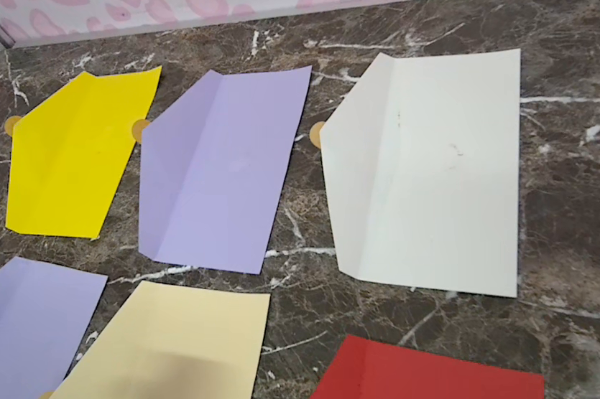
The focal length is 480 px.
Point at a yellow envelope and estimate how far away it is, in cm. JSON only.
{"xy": [75, 143], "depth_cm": 58.2}
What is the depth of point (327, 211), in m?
0.42
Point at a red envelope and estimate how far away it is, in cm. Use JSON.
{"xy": [386, 394], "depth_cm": 33.1}
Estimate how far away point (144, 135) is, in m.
0.48
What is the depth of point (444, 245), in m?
0.37
